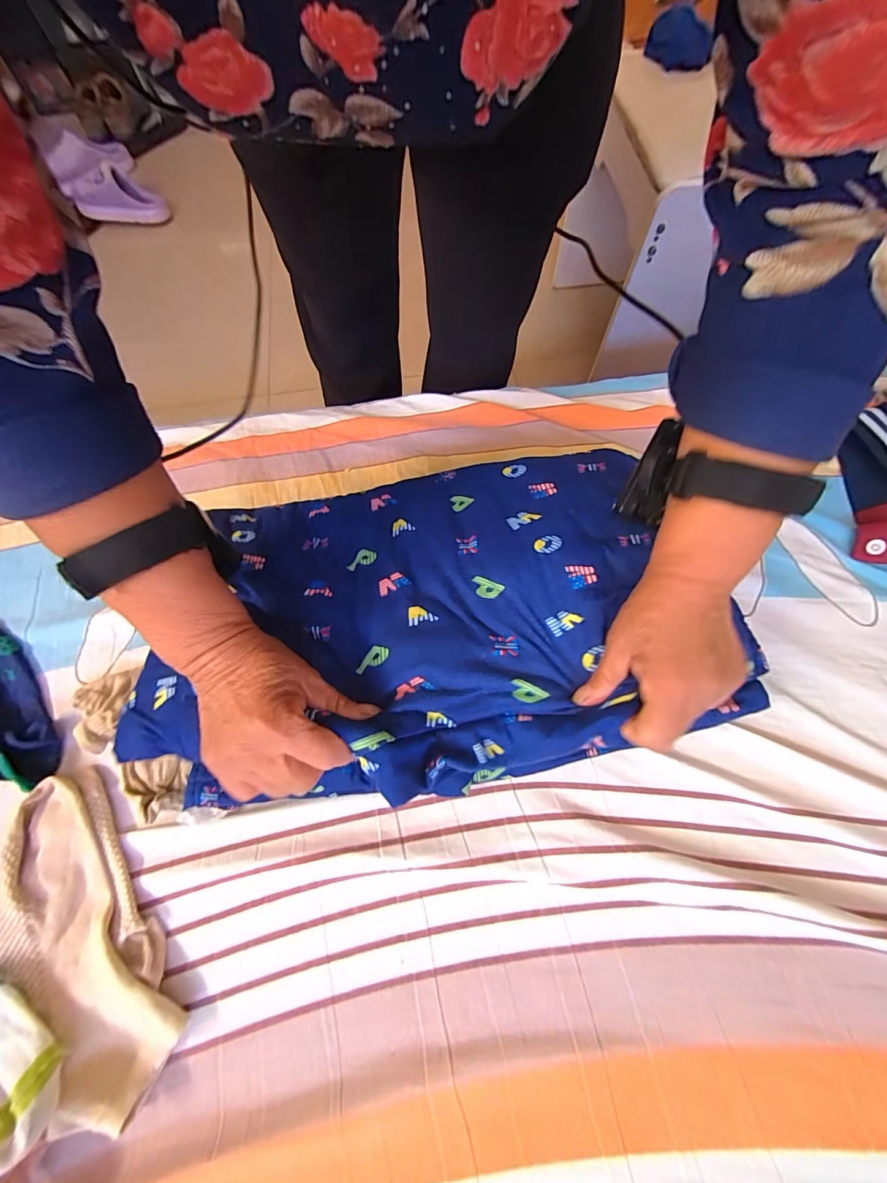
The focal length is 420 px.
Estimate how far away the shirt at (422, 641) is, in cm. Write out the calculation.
Edge pixels: (134, 686), (629, 596)
True size ≈ 37.1 cm
Size in pixels = √((629 - 134)² + (686 - 596)²) = 503 px
Distance = focal length × true size / size in pixels = 420 × 37.1 / 503 = 31.0 cm
